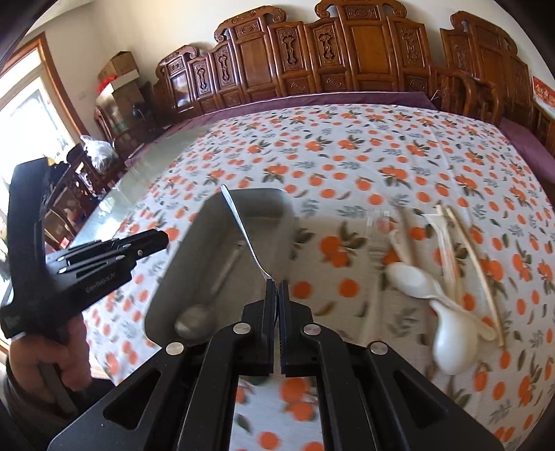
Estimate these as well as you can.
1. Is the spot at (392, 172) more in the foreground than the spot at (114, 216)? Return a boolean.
true
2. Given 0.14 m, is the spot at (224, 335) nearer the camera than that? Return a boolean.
true
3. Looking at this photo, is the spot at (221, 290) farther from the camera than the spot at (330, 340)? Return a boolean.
true
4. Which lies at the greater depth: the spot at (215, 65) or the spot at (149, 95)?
the spot at (149, 95)
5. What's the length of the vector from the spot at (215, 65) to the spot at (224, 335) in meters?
1.67 m
